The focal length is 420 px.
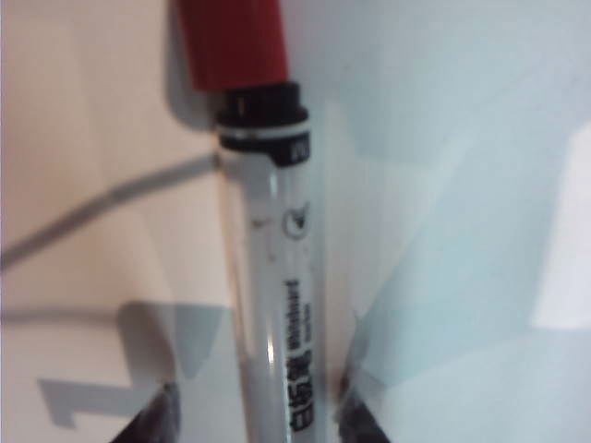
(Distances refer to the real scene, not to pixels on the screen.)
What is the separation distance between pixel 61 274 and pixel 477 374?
10.0 cm

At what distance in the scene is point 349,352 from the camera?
9.9 cm

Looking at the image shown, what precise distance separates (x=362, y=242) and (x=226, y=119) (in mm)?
37

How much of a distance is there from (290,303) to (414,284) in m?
0.027

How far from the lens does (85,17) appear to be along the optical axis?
0.075m

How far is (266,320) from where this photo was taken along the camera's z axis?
83mm

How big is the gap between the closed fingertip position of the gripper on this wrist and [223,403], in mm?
23

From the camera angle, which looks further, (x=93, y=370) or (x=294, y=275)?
(x=93, y=370)

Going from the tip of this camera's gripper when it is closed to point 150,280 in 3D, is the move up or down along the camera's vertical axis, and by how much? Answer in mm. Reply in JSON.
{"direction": "up", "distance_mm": 23}

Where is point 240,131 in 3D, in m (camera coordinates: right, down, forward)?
(-0.010, -0.014, 0.068)

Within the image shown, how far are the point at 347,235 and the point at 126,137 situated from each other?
0.048 metres

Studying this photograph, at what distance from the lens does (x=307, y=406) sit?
9.5 centimetres

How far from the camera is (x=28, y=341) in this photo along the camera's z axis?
112 mm

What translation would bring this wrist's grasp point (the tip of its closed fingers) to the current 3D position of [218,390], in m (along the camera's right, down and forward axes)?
(-0.013, 0.007, 0.014)

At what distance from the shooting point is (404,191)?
81mm

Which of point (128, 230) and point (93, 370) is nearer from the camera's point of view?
point (128, 230)

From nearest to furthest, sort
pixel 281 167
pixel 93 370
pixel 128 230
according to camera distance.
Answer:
1. pixel 281 167
2. pixel 128 230
3. pixel 93 370

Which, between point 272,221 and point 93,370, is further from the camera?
point 93,370

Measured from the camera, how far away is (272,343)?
0.085 m

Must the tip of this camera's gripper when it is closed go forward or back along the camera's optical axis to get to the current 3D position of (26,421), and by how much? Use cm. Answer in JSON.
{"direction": "forward", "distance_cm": 3.1}

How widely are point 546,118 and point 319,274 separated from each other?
5.1 centimetres

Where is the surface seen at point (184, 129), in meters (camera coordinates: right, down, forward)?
(-0.022, -0.017, 0.081)

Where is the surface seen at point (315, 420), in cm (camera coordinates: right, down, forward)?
(0.3, 4.8, 10.2)

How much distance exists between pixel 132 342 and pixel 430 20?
0.320ft

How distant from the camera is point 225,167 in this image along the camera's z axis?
73mm

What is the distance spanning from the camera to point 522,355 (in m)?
0.093

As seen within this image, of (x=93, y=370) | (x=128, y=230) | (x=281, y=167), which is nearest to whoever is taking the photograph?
(x=281, y=167)
